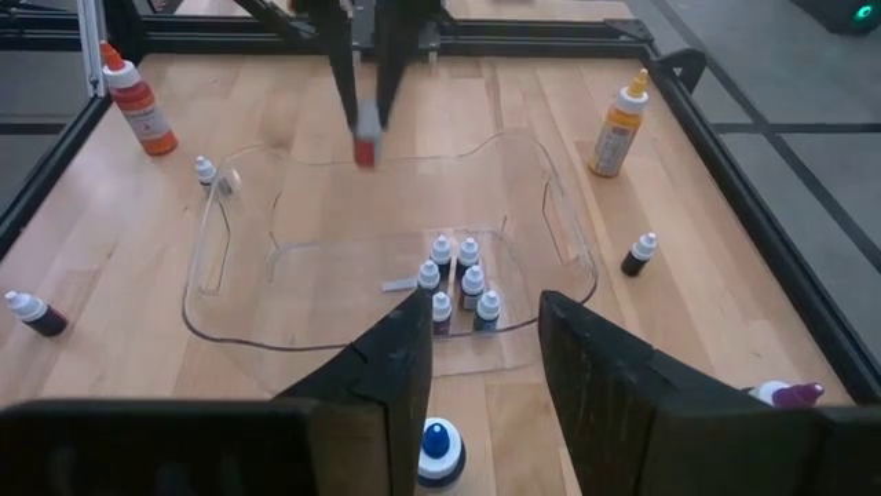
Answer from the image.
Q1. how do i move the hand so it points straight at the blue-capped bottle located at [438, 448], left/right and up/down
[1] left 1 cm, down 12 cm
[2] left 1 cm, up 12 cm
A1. 1

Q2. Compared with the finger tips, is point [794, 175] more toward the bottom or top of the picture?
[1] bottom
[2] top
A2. 2

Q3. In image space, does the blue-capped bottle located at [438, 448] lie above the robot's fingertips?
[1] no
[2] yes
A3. 1

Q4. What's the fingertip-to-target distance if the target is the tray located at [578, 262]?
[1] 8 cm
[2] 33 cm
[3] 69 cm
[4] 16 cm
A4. 2

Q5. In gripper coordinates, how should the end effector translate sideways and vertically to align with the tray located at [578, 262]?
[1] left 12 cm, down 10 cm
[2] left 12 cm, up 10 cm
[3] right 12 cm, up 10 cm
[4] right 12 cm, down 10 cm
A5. 4

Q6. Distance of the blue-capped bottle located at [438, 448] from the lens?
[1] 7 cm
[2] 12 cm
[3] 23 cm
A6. 3

